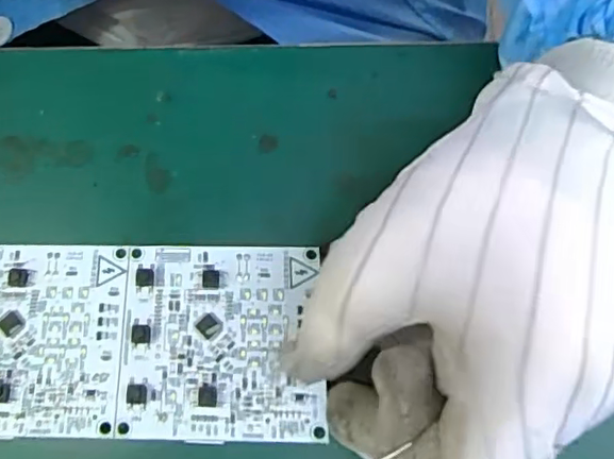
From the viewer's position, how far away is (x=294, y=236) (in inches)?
9.26

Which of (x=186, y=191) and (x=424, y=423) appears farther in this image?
(x=186, y=191)

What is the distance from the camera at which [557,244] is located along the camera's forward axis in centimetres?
16.0

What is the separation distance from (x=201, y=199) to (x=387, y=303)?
9.1 centimetres

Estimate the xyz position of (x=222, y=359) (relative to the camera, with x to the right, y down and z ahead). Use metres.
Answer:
(-0.030, 0.045, 0.215)

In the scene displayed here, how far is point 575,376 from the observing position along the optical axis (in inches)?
6.13

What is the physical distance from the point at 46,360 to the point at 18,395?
0.014 metres

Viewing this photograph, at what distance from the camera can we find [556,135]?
170 millimetres

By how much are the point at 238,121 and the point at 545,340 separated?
0.442ft

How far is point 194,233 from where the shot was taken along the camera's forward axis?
0.751 ft

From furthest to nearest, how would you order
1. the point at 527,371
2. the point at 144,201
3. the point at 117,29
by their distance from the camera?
the point at 117,29 → the point at 144,201 → the point at 527,371

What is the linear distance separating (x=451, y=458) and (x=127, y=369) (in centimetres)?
10.8

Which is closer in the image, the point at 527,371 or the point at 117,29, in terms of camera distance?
the point at 527,371

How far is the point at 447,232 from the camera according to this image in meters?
0.165

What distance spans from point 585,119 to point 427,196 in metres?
0.044

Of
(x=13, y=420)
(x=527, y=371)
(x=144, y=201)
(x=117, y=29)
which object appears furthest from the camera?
(x=117, y=29)

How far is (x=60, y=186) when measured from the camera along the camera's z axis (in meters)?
0.230

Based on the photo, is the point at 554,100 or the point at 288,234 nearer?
the point at 554,100

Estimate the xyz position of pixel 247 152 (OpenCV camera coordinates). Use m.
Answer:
(-0.024, -0.030, 0.238)

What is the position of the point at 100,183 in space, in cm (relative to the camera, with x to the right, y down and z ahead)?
(-8.1, -1.8, 23.2)

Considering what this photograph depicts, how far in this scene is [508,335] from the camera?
0.515ft

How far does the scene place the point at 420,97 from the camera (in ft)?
0.803

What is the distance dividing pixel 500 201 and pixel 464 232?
1.2 cm
